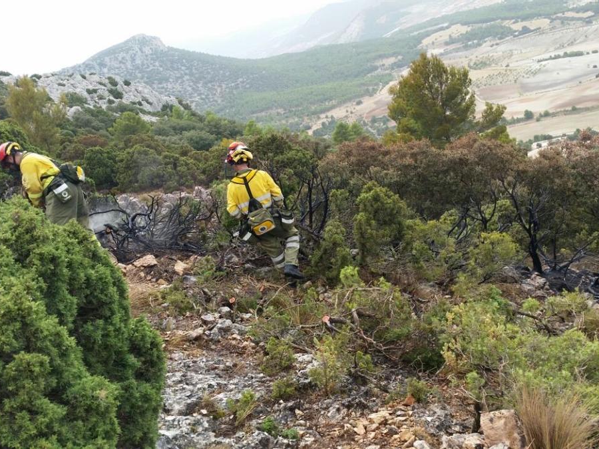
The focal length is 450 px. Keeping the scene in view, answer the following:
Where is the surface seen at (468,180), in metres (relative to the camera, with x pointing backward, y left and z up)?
(-10.91, -4.11, 1.07)

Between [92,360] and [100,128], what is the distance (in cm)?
3575

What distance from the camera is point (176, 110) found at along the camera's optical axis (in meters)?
43.6

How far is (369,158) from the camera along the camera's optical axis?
11964mm

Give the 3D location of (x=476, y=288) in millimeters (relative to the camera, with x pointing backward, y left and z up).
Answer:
(-5080, -2006, -724)

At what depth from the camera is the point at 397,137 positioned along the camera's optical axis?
17.9 meters

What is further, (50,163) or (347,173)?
(347,173)

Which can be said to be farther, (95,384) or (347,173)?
(347,173)

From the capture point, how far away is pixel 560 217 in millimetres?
9793

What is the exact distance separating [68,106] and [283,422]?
4450 cm

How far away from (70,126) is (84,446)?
111ft

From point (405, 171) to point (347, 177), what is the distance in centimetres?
146

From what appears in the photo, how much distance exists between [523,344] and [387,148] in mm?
9848

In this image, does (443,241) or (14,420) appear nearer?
(14,420)

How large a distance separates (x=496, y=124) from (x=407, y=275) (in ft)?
53.6

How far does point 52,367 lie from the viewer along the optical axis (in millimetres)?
1846

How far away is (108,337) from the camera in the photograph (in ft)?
7.53

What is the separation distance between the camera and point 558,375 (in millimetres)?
2583

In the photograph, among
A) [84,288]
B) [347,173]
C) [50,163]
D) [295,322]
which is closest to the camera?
[84,288]

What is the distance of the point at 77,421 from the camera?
1848mm

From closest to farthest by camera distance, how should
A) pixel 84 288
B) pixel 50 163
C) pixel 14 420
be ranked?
pixel 14 420 → pixel 84 288 → pixel 50 163

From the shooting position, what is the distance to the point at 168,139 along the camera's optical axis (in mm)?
27737

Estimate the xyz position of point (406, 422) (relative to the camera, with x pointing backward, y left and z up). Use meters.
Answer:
(-2.90, -0.69, -1.27)
